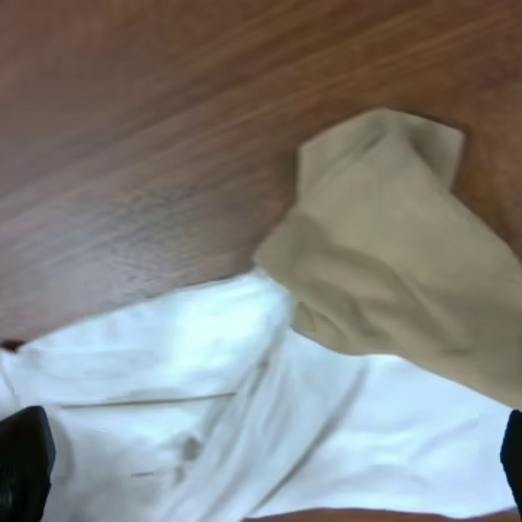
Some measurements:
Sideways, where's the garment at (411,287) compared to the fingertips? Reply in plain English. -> Measured left/right from the fingertips, the garment at (411,287) sits 2.0 in right.
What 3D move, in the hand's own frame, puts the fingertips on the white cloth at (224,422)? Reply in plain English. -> Measured from the fingertips in the gripper frame, the white cloth at (224,422) lies 1.2 in left, 3.6 in down and 3.9 in forward.
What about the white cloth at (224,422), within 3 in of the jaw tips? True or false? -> false
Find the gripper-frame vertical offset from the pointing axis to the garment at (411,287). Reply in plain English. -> The up/down offset of the garment at (411,287) from the tool axis, in the gripper's own frame, is 0.8 in down.
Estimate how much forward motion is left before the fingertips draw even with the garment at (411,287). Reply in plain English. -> The forward offset of the garment at (411,287) from the gripper's fingertips along the gripper's pointing direction is 4.0 in.
